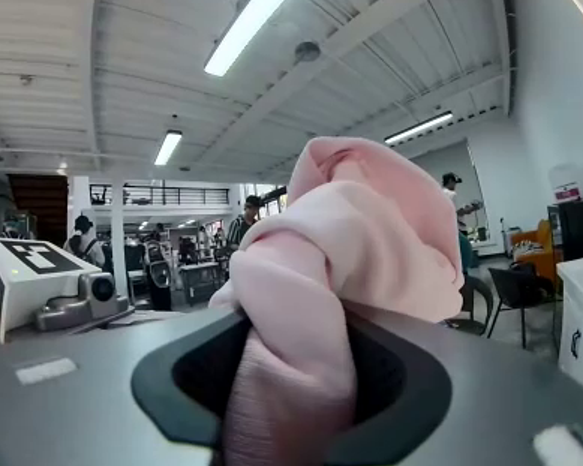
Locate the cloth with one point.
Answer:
(322, 259)

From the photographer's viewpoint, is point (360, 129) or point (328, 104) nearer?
point (328, 104)

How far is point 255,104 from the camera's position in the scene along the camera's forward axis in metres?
2.47

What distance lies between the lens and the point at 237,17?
981 millimetres

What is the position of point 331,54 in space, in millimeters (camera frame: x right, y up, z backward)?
(361, 1563, -1578)

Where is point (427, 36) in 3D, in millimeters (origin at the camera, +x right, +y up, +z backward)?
(1389, 1903, -1489)

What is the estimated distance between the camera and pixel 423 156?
4.27m

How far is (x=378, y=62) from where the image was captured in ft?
6.29

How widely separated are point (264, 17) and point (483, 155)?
457.7 cm

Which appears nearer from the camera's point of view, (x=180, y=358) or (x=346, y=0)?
(x=180, y=358)

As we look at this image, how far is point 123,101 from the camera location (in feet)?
6.34

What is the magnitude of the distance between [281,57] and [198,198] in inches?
130.75

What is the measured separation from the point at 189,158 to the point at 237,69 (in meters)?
2.57

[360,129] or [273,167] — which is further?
[273,167]

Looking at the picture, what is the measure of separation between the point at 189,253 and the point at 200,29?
4120 mm

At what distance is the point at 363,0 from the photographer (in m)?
1.13

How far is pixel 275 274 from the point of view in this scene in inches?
3.46

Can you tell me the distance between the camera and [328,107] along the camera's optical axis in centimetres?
281.2
